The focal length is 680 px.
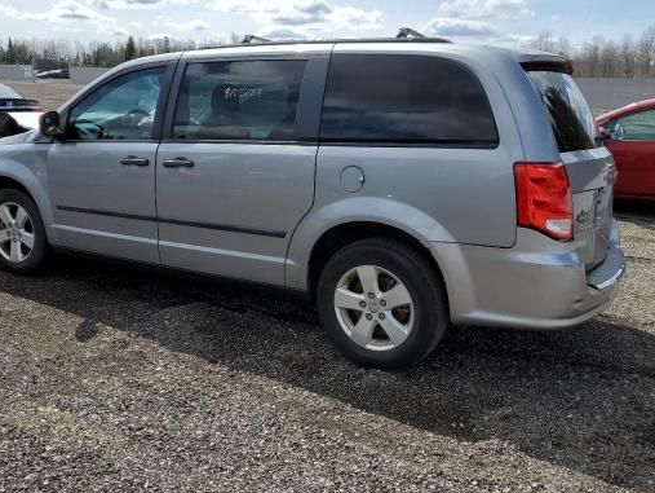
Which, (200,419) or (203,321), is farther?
(203,321)

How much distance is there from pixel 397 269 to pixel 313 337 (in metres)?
0.97

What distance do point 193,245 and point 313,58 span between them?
1440mm

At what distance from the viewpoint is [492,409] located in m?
3.54

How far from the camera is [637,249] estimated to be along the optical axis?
22.7 ft

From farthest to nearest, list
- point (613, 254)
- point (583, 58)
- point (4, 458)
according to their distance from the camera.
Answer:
1. point (583, 58)
2. point (613, 254)
3. point (4, 458)

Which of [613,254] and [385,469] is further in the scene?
[613,254]

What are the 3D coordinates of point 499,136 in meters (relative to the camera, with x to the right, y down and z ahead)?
(0.86, -0.55, 3.42)

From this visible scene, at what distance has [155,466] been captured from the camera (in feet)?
9.58

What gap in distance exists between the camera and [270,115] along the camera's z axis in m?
4.11

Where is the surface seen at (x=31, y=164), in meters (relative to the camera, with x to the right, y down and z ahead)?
(-2.30, -0.63, 5.15)

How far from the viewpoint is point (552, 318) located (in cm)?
350

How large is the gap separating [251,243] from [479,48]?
1756mm

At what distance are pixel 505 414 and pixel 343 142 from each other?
1.69 metres

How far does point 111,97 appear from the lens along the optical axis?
486cm

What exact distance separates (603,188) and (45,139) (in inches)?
157

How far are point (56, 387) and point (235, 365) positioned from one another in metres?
0.99

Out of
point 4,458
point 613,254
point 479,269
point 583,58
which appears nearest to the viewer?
point 4,458

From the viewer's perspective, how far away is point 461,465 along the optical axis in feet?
9.95

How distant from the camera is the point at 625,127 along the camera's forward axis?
8.59 meters

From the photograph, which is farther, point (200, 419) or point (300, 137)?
point (300, 137)

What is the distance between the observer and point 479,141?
3.46m

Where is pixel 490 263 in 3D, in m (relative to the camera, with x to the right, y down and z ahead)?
(0.83, 0.08, 3.49)
